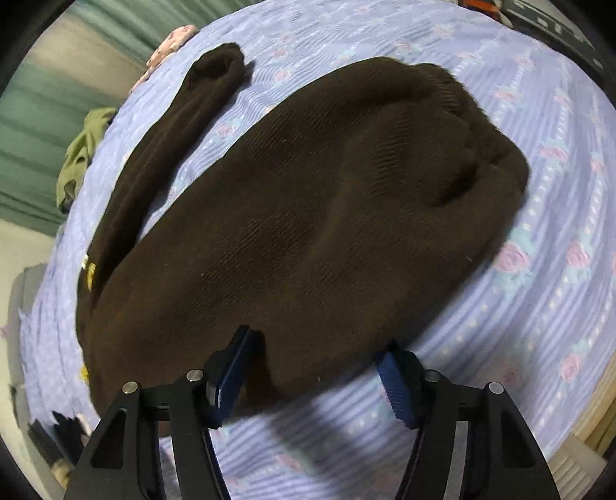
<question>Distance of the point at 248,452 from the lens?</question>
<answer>roughly 5 inches</answer>
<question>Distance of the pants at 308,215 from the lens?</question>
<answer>roughly 4 inches</answer>
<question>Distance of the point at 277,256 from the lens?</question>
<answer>roughly 4 inches</answer>
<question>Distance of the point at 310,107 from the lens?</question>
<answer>roughly 4 inches</answer>
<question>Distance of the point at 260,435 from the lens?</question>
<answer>roughly 4 inches</answer>
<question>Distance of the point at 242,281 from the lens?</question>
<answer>roughly 5 inches</answer>
